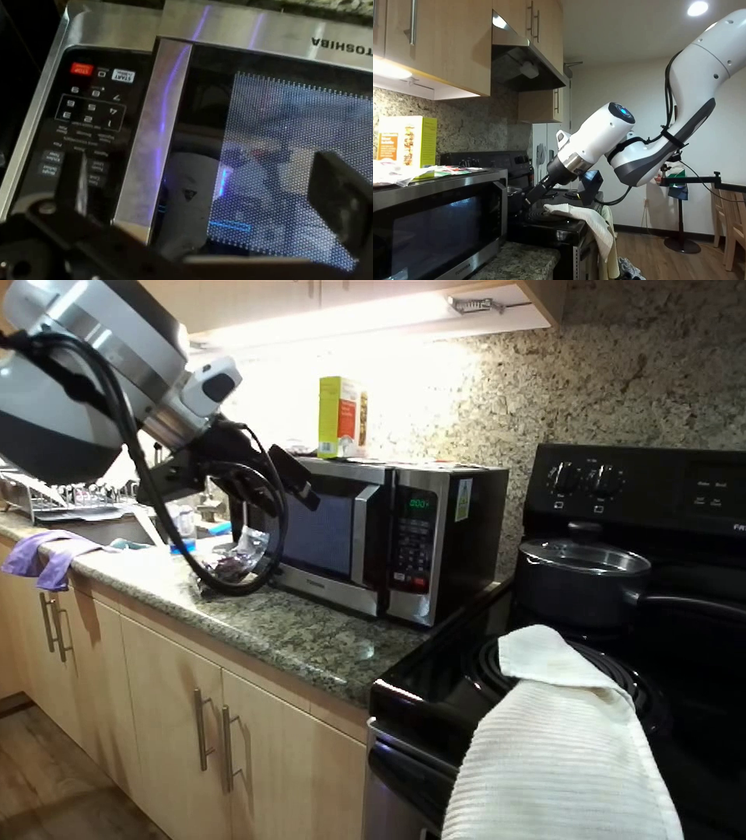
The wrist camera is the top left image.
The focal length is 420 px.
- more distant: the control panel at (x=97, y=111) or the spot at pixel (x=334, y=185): the control panel at (x=97, y=111)
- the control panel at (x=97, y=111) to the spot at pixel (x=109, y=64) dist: 4.6 cm
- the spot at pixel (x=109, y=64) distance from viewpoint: 37.4 cm
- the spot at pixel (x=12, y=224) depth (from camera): 11.1 cm
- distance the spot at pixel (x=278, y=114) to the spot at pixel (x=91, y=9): 19.9 cm
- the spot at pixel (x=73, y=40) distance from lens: 38.2 cm
